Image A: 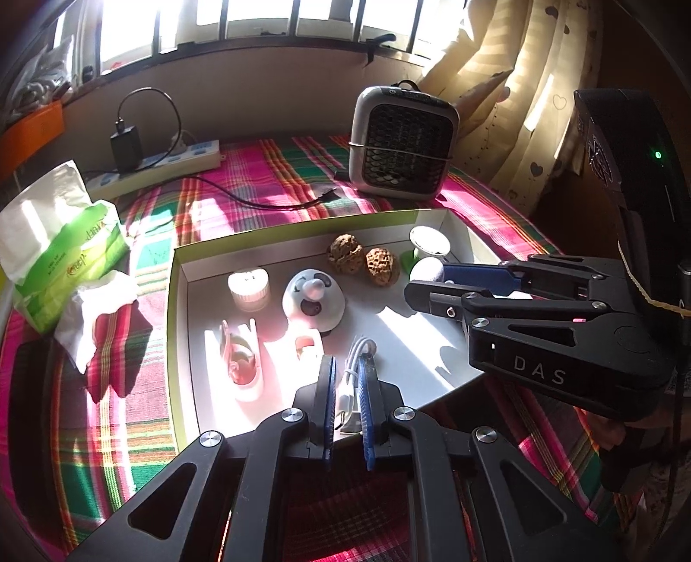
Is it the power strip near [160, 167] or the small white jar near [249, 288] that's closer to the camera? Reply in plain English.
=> The closer one is the small white jar.
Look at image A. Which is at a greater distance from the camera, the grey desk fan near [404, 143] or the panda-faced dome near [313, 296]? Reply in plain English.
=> It's the grey desk fan.
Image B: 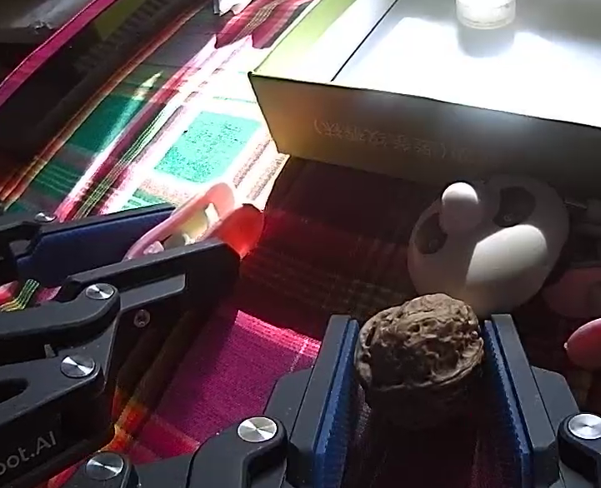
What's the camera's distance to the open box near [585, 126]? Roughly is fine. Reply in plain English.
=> Somewhere near 11 centimetres.
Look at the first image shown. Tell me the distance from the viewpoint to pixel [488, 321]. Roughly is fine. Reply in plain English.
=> It's about 9 centimetres away.
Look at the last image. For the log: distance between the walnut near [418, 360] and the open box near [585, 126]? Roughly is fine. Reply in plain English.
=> Close to 7 centimetres.
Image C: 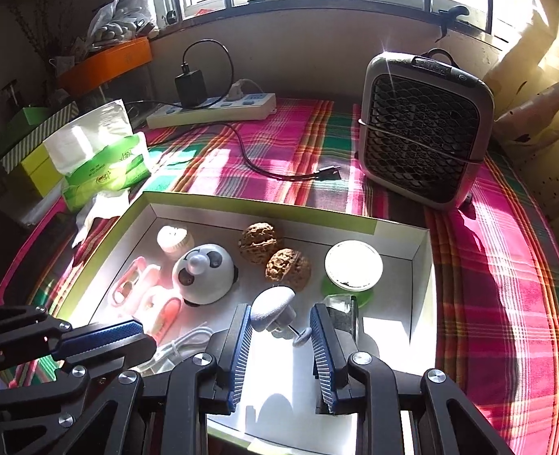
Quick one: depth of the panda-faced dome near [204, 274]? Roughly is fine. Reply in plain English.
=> Looks like 16 centimetres.
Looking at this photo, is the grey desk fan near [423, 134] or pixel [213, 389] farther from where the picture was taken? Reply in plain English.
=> The grey desk fan near [423, 134], by depth.
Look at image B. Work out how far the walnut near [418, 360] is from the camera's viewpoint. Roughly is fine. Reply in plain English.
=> Depth: 10 centimetres.
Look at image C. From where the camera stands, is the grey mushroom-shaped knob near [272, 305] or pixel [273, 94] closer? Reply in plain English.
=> The nearer one is the grey mushroom-shaped knob near [272, 305].
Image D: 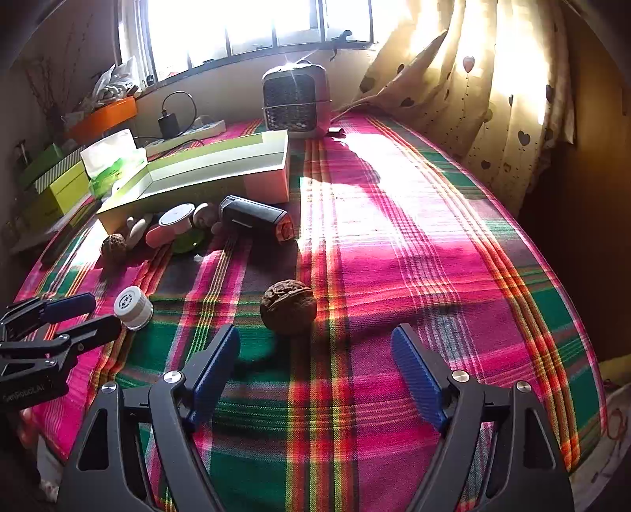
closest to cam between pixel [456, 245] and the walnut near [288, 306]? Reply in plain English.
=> It looks like the walnut near [288, 306] is nearer.
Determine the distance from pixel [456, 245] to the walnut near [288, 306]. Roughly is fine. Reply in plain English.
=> Looks like 14 centimetres.
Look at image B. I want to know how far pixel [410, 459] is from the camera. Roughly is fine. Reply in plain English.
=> Somewhere near 11 centimetres.
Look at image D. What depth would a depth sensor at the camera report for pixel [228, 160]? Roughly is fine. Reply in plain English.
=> It's roughly 32 centimetres from the lens.
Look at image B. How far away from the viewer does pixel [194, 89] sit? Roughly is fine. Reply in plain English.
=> It's roughly 24 centimetres from the lens.
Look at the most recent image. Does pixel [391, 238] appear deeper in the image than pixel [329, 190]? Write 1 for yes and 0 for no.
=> 0
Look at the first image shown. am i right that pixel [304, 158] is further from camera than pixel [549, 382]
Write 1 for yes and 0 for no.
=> 1
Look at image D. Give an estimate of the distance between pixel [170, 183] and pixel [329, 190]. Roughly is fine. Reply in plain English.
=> 24 centimetres
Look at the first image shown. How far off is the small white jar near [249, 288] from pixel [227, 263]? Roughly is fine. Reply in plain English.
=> Roughly 4 centimetres.
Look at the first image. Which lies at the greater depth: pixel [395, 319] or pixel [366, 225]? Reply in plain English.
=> Pixel [366, 225] is further.
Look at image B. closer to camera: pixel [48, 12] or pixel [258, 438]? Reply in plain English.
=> Pixel [258, 438] is closest.
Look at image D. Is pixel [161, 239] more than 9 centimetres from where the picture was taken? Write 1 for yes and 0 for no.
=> 1
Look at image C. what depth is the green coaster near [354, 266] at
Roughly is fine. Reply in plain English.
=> It's roughly 14 centimetres from the lens.
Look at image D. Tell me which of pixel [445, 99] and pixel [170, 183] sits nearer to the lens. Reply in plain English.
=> Going with pixel [170, 183].
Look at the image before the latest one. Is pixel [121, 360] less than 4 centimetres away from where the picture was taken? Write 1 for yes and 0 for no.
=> 0
